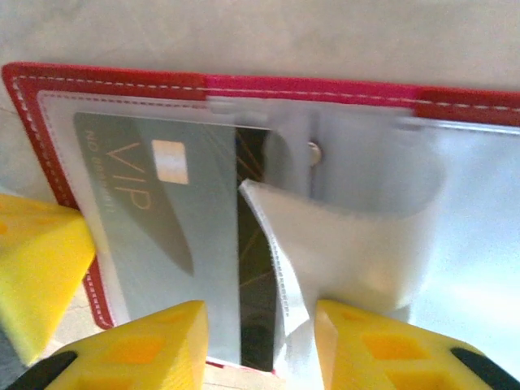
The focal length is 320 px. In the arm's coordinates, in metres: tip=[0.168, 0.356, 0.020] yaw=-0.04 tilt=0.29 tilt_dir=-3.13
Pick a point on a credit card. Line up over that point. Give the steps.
Credit card: pixel (138, 219)
Where the gripper would land: (266, 302)
Error right in the image ≈ -0.040 m
Error up in the image ≈ 0.023 m
Image right, in the arm's axes = (cos(yaw), sin(yaw)) = (cos(-0.04), sin(-0.04)) = (0.999, -0.040)
Image up, in the arm's axes = (-sin(yaw), cos(yaw)) = (0.040, 0.999)
Move = error right · image right + error up · image up = -0.040 · (0.999, -0.040) + 0.023 · (0.040, 0.999) = (-0.039, 0.025) m
Goal = tip + move = (0.168, 0.356) + (-0.039, 0.025) = (0.129, 0.381) m
Distance to move = √((-0.039)² + 0.025²) = 0.046 m
Already lined up (within 0.02 m)? 0.046 ≥ 0.02, so no
